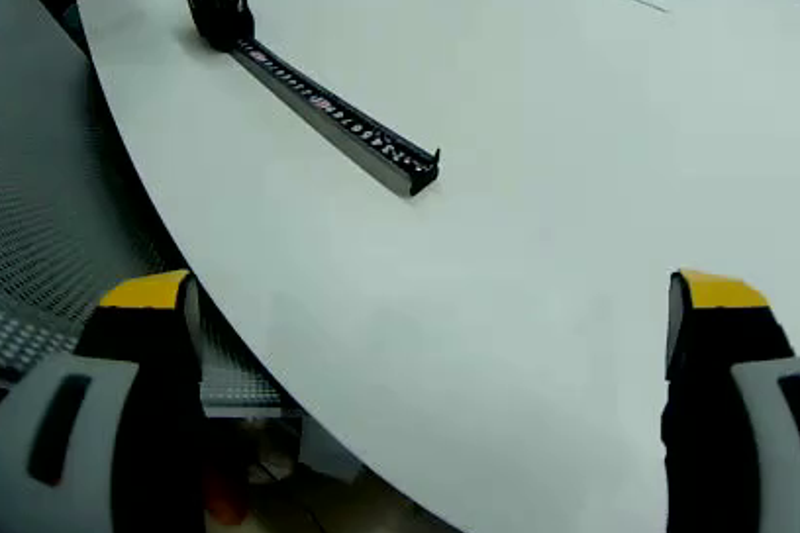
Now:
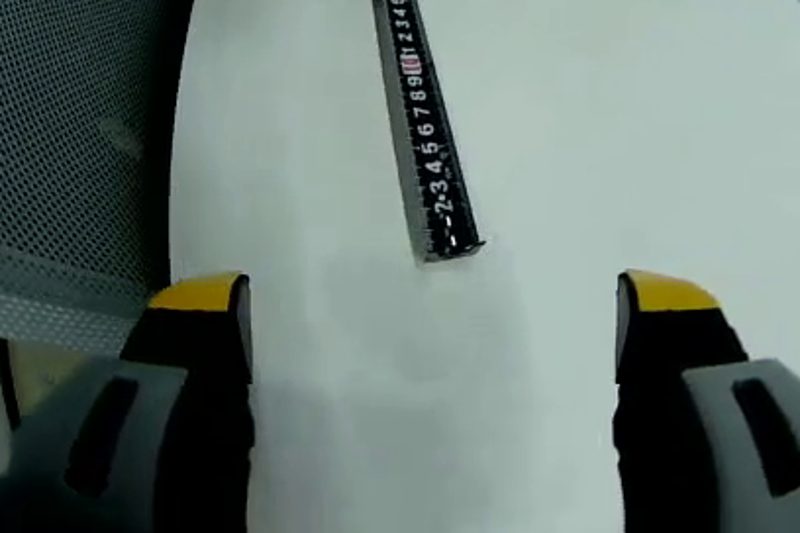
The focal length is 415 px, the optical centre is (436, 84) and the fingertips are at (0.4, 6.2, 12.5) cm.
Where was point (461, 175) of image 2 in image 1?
[398, 136]
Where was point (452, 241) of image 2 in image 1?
[417, 169]
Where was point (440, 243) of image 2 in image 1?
[415, 177]
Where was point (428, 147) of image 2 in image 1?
[366, 135]
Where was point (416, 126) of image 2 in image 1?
[350, 128]
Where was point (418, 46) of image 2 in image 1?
[319, 92]
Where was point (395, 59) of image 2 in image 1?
[307, 106]
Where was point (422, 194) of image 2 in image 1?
[381, 156]
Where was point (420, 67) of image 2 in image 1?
[328, 102]
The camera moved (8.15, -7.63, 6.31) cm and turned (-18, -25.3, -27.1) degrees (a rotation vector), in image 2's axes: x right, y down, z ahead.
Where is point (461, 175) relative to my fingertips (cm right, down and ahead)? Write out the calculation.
Same point in image 1: (398, 136)
Lens distortion: small
Corrected for the turn = (398, 136) rotated by (18, 25.3, 27.1) degrees = (594, 28)
Disparity in y = 28 − 175 = -147 px
Pixels from centre = 28 − 84 = -56 px
Depth = (focal length × move down − pixels from centre × move ahead) / disparity = (415 × (-7.63) − (-56) × 6.31) / (-147) = (-3166.45 − (-353.36)) / (-147) = -2813.09 / (-147) = 19.1 cm
Right of the camera = (x − centre x) × depth / focal length = (461 − 436) × 19.1 / 415 = 1.2 cm
Down from the camera = (y − centre y) × depth / focal length = (175 − 84) × 19.1 / 415 = 4.2 cm
From the fingertips = (right, down, depth) − fingertips = (1.2, 4.2, 19.1) − (0.4, 6.2, 12.5) = (0.8, -2.0, 6.6) cm
Between the fingers? no
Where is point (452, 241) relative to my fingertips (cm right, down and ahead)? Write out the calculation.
Same point in image 1: (417, 169)
Lens distortion: small
Corrected for the turn = (417, 169) rotated by (18, 25.3, 27.1) degrees = (594, 68)
Disparity in y = 68 − 241 = -173 px
Pixels from centre = 68 − 84 = -16 px
Depth = (focal length × move down − pixels from centre × move ahead) / disparity = (415 × (-7.63) − (-16) × 6.31) / (-173) = (-3166.45 − (-100.96)) / (-173) = -3065.49 / (-173) = 17.7 cm
Right of the camera ≈ 0.7 cm
Down from the camera ≈ 7.1 cm
From the fingertips = (right, down, depth) − fingertips = (0.7, 7.1, 17.7) − (0.4, 6.2, 12.5) = (0.3, 0.9, 5.2) cm
Between the fingers? no
